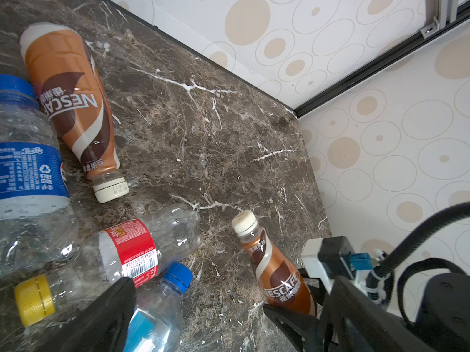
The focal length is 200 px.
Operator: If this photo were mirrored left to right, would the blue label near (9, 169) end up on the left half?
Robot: No.
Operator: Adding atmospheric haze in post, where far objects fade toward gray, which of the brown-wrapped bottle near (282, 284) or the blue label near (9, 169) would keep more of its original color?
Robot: The blue label.
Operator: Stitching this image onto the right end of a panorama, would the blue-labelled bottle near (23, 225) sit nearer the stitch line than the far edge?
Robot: Yes.
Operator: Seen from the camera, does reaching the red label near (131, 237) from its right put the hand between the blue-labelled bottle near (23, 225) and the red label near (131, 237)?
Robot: No.
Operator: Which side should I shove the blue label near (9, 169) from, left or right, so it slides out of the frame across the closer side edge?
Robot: Right.
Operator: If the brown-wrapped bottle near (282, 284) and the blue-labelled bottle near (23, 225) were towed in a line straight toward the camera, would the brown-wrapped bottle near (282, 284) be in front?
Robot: No.
